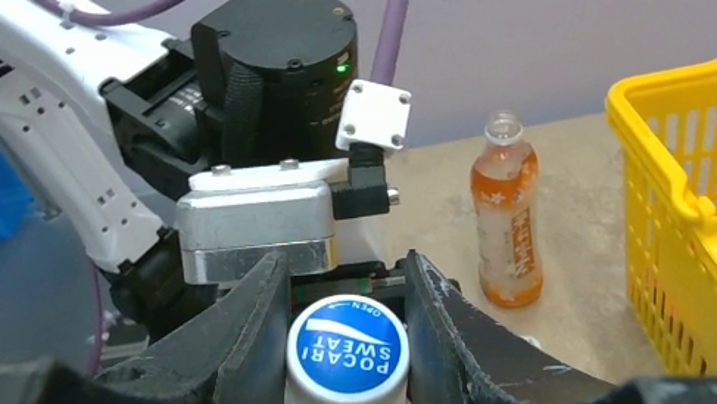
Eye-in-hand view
What is the depth gap between the gripper fingertips and the bottle at 505,173, along the approach direction only in millimeters?
244
What is the depth gap between the gripper fingertips and the yellow basket at 714,133, along the approach direction only in millimeters?
255
is the yellow basket at 714,133 on the gripper's right side
Answer yes or no.
yes
Work out how far left or right the bottle at 505,173 is from the claw. I need it in millimeters. Positive means right.
128
